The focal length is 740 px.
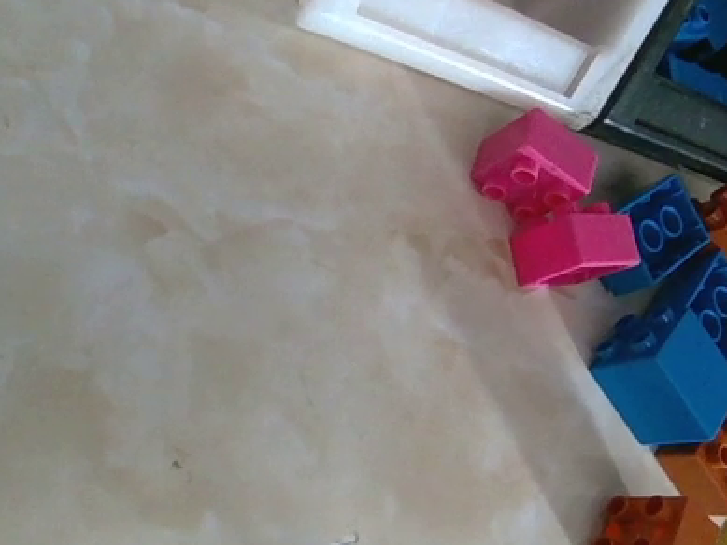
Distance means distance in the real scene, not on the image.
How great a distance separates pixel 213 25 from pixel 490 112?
116mm

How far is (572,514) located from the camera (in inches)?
10.40

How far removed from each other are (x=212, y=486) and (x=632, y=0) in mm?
213

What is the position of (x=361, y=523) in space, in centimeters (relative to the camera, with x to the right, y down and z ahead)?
(-0.1, 7.6, 22.1)

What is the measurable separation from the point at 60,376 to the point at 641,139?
8.99 inches

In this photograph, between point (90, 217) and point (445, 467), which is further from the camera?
point (445, 467)

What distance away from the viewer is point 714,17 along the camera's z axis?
0.337m

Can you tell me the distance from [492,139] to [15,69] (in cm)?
16.6

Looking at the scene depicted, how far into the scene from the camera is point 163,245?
212mm

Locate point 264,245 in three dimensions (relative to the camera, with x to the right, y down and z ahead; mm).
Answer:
(-31, -8, 229)

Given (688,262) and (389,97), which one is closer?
(389,97)

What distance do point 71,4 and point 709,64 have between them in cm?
29.7

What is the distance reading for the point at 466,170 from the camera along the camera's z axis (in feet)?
0.922

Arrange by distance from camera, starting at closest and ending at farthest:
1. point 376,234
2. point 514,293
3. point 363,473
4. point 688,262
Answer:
point 363,473
point 376,234
point 514,293
point 688,262

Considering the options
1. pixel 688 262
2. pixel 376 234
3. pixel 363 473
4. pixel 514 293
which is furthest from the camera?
pixel 688 262

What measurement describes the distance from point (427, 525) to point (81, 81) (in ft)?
0.563

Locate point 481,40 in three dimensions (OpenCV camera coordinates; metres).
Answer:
(0.039, -0.078, 0.248)

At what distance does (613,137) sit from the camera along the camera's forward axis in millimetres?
290

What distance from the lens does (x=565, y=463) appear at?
0.268 meters

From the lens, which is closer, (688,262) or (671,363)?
(671,363)

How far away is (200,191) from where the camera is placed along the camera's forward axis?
0.223 metres

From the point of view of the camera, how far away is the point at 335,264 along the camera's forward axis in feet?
0.789

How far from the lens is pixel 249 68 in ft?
0.798
